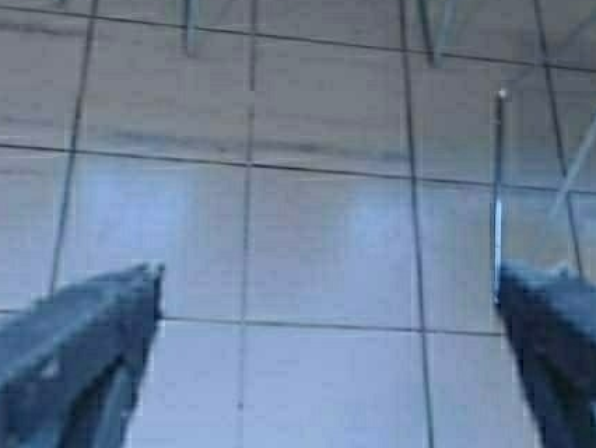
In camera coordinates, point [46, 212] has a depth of 143 cm.
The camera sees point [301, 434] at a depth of 132 cm.
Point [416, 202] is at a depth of 152 cm.
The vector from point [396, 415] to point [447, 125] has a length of 52 cm.
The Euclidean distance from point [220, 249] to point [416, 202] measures 33 cm.
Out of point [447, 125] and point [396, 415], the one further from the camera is point [447, 125].
